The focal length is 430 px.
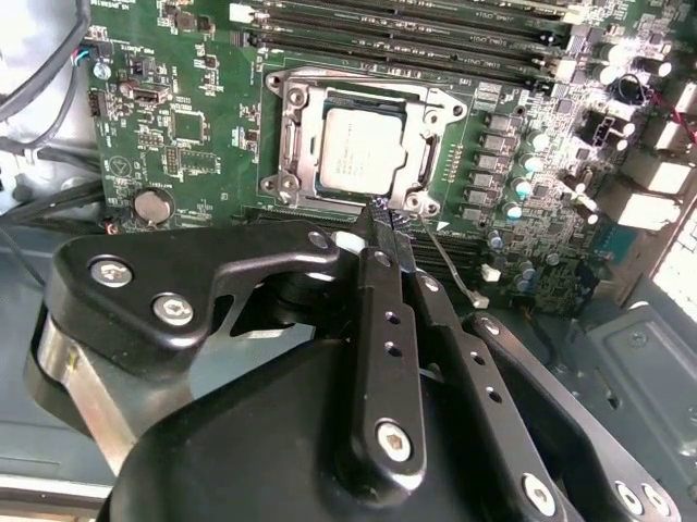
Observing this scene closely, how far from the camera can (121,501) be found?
0.166 ft

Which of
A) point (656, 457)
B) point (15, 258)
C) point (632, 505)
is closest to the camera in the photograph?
point (632, 505)

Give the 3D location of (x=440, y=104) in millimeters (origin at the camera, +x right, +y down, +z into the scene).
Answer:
(48, -78, 218)

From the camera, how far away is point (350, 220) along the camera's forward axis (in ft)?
0.829

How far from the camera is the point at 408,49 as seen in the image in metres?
0.206

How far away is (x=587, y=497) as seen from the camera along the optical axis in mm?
78

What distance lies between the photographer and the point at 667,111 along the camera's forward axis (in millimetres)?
211

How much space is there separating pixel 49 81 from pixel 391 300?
0.181 metres

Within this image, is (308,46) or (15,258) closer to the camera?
(308,46)

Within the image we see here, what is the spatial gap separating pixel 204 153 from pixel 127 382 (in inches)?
7.52

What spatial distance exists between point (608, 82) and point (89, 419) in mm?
244

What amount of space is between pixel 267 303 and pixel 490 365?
5.4cm

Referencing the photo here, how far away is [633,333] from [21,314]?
312mm

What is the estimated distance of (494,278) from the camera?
252mm

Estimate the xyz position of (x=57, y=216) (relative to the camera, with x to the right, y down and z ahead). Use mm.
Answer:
(-188, -27, 277)

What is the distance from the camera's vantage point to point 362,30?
0.661 ft

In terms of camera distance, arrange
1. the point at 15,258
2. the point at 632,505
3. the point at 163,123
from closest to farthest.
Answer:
1. the point at 632,505
2. the point at 163,123
3. the point at 15,258

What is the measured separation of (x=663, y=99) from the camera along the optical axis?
8.25 inches

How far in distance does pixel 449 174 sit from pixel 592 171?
79mm

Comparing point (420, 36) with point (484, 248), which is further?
point (484, 248)

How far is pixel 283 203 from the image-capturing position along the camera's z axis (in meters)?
0.251

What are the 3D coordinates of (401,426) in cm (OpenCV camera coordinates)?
(0.8, 2.6, 6.5)

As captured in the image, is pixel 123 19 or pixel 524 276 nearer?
pixel 123 19
